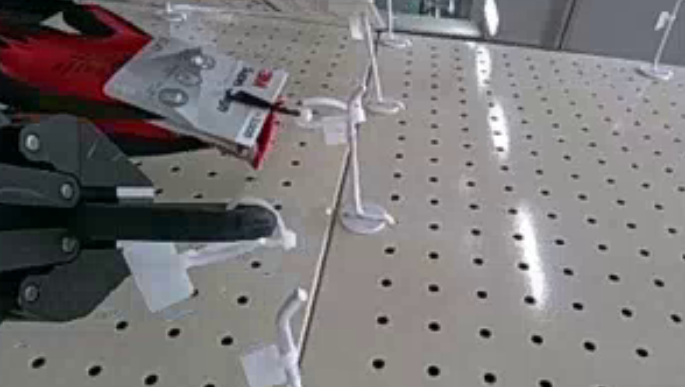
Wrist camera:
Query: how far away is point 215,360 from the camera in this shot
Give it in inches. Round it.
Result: About 10 in.
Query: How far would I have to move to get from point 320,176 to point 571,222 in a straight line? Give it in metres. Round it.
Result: It comes to 0.19 m.
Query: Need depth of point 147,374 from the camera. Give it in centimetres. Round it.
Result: It's about 25 cm away.
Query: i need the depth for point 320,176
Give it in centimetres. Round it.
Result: Estimated at 39 cm.
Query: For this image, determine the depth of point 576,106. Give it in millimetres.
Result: 519 mm from the camera.
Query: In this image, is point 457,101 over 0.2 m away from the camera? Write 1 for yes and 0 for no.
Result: 1
